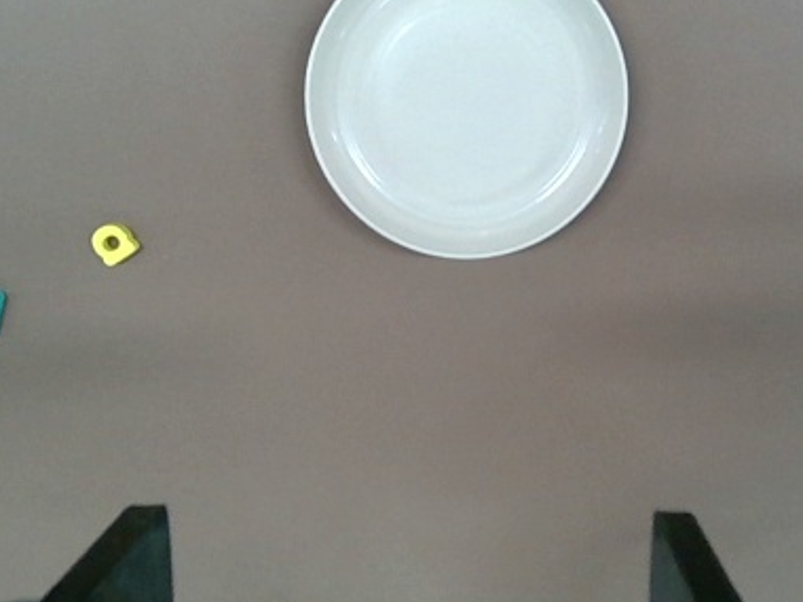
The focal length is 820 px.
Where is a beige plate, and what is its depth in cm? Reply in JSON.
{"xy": [468, 96], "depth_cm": 52.1}
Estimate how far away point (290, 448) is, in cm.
58.7
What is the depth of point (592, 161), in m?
0.521
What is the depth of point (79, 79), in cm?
52.0
